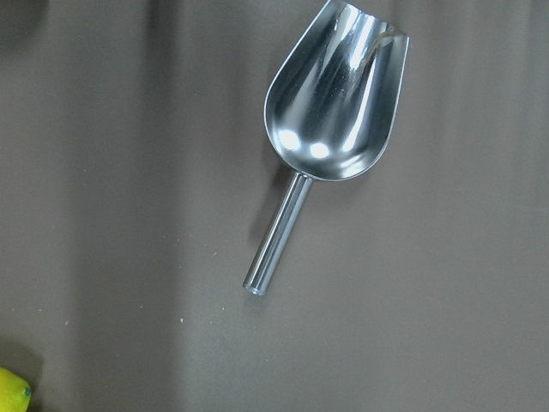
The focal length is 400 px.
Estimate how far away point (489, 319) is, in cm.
35.7
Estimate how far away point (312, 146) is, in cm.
30.8
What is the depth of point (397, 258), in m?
0.346
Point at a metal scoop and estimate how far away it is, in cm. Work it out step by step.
Location: (334, 103)
Endpoints: (243, 285), (377, 18)
Size in pixels = √((377 - 243)² + (285 - 18)²) = 299 px
Physical size ≈ 23.0 cm
Depth = focal length × physical size / size in pixels = 400 × 23.0 / 299 = 30.8 cm
